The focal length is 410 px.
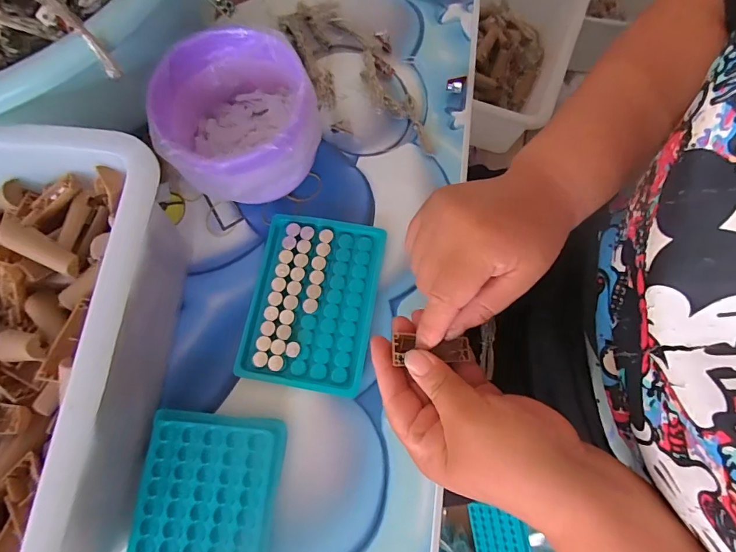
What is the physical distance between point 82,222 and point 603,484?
343 millimetres

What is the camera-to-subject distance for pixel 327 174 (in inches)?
14.10

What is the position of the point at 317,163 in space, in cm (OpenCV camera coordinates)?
(-4.4, -9.8, 36.1)

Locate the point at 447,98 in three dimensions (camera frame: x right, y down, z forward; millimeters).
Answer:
(71, -158, 370)

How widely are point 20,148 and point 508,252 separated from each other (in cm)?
30.1

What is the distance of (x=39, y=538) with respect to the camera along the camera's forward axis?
0.682ft

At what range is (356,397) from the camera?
12.01 inches

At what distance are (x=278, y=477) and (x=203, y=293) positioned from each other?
0.507 feet

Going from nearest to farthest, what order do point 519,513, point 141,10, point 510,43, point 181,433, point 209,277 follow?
point 519,513 < point 141,10 < point 181,433 < point 209,277 < point 510,43

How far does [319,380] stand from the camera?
0.31 metres

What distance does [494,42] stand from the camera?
0.60 m

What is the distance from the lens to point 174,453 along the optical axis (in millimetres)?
285

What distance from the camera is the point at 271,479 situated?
0.28 meters

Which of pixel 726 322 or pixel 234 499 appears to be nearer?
pixel 726 322

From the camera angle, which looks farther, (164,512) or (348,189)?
(348,189)

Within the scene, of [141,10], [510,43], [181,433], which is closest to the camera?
[141,10]

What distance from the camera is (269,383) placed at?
306mm

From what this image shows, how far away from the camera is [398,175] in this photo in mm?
352

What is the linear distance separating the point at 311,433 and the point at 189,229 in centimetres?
19.8

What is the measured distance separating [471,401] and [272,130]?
249 mm

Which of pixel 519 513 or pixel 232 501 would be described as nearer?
pixel 519 513

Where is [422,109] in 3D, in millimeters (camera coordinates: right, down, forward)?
(48, -148, 367)
